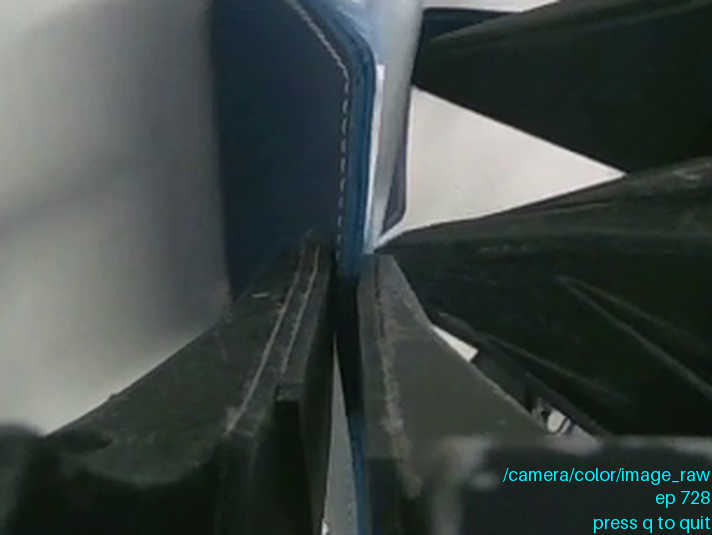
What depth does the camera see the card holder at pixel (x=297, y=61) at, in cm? 16.4
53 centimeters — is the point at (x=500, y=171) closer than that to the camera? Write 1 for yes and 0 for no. 1
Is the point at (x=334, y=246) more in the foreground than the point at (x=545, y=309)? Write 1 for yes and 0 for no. 1
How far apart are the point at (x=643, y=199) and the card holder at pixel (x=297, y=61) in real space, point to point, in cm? 6.8
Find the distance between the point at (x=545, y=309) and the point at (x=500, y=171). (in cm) 19.4
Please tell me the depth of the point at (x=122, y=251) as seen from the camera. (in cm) 18.5
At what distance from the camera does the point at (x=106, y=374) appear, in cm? 19.3
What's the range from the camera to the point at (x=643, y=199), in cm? 16.7
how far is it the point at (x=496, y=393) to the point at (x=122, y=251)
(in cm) 11.4
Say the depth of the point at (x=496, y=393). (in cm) 9.0
